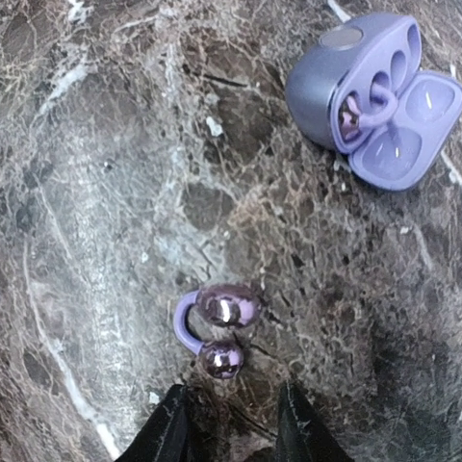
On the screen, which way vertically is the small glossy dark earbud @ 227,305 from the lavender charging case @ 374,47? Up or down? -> down
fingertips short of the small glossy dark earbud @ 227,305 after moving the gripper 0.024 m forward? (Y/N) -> N.
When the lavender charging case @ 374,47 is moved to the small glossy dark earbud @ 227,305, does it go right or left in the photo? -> left
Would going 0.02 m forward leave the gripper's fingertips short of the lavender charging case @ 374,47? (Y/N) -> Y.
